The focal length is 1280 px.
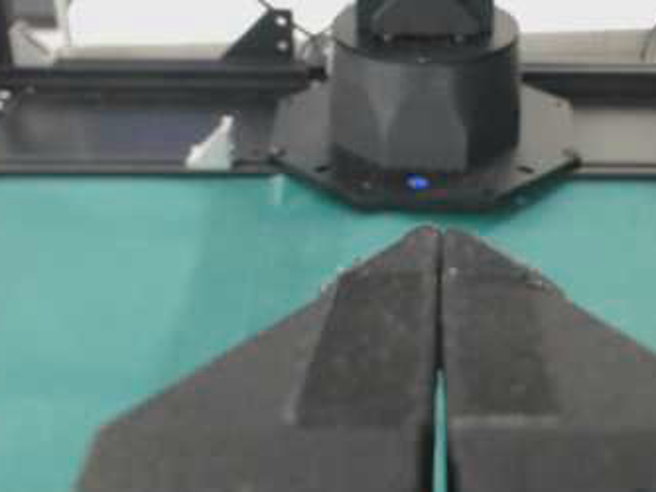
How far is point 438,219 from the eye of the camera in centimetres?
77.0

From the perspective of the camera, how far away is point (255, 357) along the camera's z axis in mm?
110

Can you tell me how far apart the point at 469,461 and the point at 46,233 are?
69.5 cm

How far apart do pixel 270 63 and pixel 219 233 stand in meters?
0.231

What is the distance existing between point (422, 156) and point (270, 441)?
699 millimetres

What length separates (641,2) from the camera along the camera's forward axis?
1.170 meters

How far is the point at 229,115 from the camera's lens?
91.8 centimetres

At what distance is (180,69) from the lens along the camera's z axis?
0.956m

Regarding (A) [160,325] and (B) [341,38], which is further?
(B) [341,38]

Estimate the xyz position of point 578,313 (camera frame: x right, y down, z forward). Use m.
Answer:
(0.024, 0.006, 0.120)

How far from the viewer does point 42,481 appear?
0.578 metres

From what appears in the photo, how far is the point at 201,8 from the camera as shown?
3.735ft

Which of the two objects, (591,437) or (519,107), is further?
(519,107)

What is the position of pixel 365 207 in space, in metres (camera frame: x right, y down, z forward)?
(0.023, -0.023, 0.783)

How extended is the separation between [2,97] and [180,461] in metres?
0.904

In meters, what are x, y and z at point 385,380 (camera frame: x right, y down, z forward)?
(0.005, 0.011, 0.106)

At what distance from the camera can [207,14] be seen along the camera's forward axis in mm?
1123

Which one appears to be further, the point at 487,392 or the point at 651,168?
the point at 651,168

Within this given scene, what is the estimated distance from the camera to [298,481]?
0.088m

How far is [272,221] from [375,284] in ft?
2.122

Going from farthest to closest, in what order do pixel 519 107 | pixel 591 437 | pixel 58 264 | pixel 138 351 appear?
pixel 519 107
pixel 58 264
pixel 138 351
pixel 591 437

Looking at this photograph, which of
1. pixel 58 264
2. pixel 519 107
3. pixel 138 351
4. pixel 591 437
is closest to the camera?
pixel 591 437
